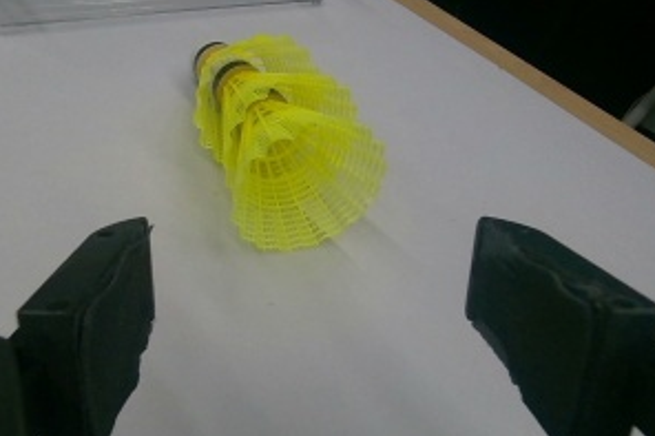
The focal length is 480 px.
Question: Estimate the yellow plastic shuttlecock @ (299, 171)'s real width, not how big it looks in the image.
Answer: 6.4 cm, roughly.

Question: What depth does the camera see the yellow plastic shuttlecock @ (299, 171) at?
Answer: It's about 22.1 cm away.

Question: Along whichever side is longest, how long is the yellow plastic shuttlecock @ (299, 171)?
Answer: 9.5 cm or so.

